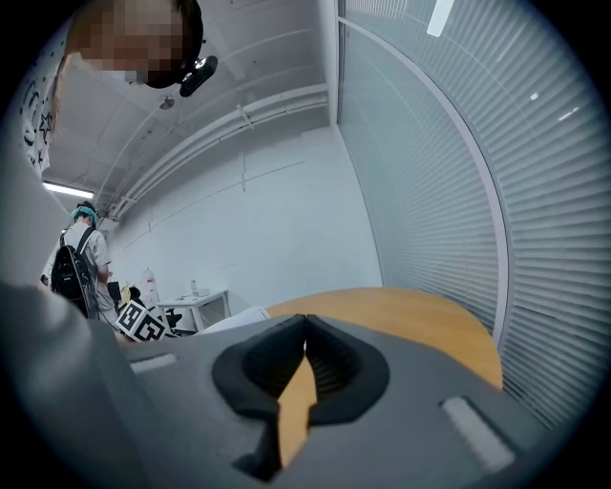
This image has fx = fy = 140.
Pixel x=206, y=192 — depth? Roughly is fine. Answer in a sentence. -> From the viewpoint of this photo, pixel x=206, y=192 is 7 feet away.
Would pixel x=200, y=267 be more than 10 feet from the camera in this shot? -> nope
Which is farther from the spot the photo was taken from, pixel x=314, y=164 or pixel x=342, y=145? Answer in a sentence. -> Checking pixel x=314, y=164 against pixel x=342, y=145, the farther from the camera turns out to be pixel x=314, y=164.
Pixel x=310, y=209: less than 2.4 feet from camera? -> nope
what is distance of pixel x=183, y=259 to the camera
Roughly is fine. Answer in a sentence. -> In this image, the depth of pixel x=183, y=259 is roughly 7 feet.
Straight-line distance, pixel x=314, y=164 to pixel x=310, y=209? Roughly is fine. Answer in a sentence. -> From pixel x=314, y=164 to pixel x=310, y=209 it is 2 feet.
